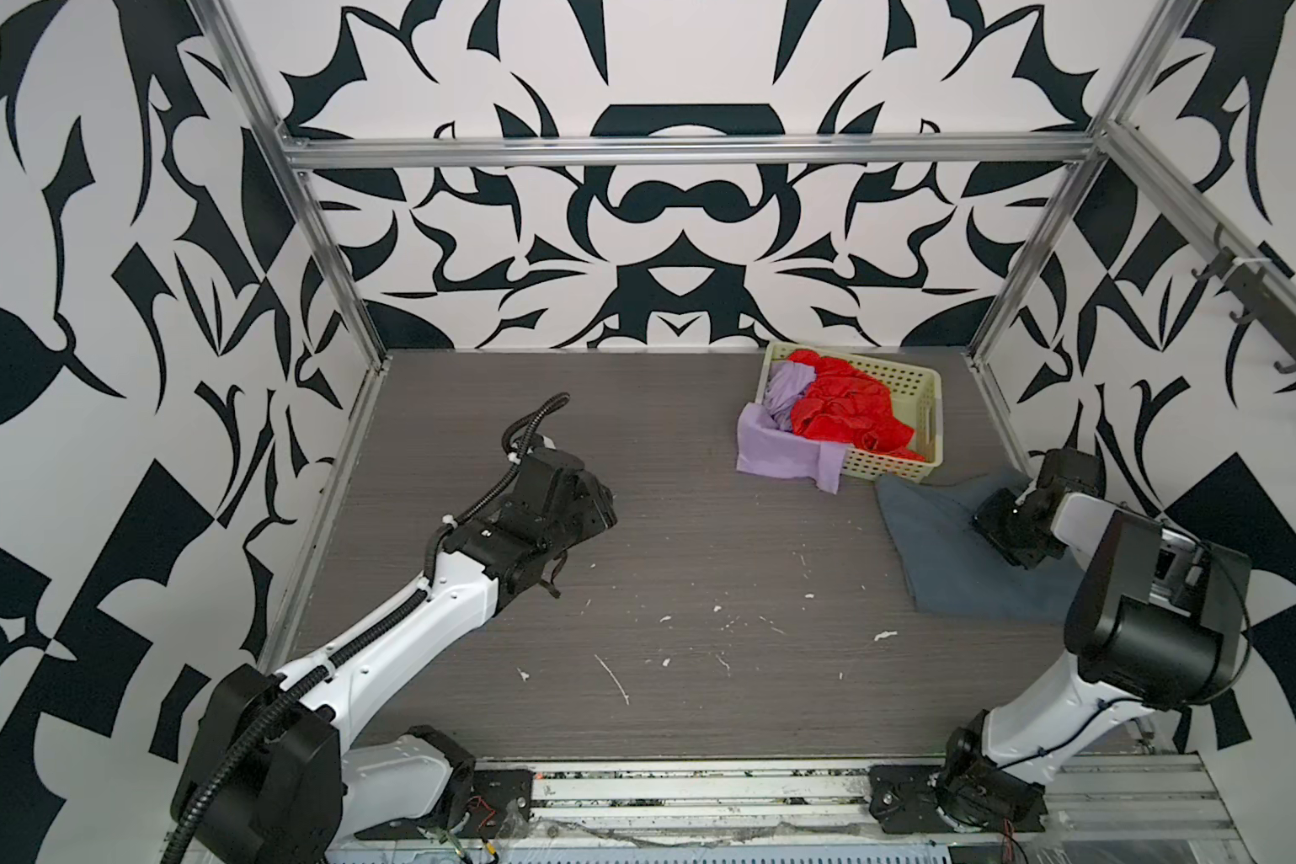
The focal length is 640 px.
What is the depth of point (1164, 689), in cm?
48.8
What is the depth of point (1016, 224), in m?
1.058
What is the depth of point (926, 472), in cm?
100.5
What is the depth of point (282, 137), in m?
0.927
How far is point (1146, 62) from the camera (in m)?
0.846
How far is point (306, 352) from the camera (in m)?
1.056
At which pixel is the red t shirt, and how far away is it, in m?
(846, 404), 1.024 m
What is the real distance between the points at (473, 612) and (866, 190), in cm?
86.5
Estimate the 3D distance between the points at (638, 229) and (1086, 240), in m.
0.705
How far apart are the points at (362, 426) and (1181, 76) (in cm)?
134.8
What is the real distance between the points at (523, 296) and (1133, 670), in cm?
101.6
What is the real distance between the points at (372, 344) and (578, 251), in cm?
45.3
